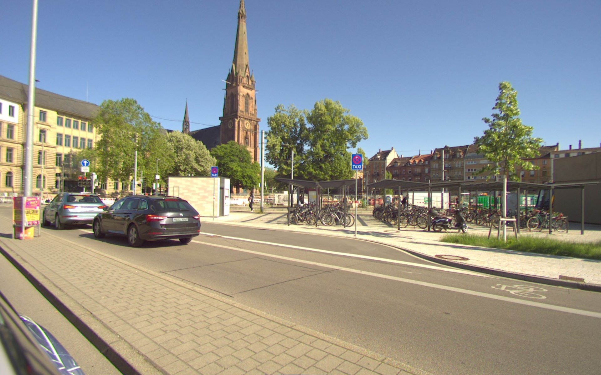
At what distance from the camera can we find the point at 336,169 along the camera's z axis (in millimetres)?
57326

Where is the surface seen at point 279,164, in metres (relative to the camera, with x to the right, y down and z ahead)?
(-3.27, -4.31, 62.30)

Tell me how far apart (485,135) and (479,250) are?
5033 millimetres

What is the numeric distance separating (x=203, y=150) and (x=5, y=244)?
7170 cm

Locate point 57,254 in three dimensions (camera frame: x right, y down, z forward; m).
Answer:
(-5.41, 1.50, 7.09)

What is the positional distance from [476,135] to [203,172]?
72567 mm

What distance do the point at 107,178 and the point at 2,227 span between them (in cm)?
6287

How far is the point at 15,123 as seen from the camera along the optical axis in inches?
2435

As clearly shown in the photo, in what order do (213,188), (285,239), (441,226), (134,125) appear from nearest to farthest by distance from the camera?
(285,239), (441,226), (213,188), (134,125)

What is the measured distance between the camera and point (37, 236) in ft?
32.3

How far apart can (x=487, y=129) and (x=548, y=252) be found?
5145mm

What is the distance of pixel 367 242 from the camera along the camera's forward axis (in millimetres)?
10909

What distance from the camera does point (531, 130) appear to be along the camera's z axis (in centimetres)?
1072

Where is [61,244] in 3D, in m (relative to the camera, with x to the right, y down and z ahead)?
(-6.30, 1.52, 8.39)

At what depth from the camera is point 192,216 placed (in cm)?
928

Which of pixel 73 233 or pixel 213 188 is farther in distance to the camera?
pixel 213 188

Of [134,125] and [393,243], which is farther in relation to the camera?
[134,125]

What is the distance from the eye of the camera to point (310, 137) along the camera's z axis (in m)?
60.3

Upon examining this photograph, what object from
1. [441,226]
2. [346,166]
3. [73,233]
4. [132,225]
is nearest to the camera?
[132,225]

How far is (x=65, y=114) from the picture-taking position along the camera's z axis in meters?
69.7

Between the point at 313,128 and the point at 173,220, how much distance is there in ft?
195

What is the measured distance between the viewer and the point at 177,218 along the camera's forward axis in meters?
9.07
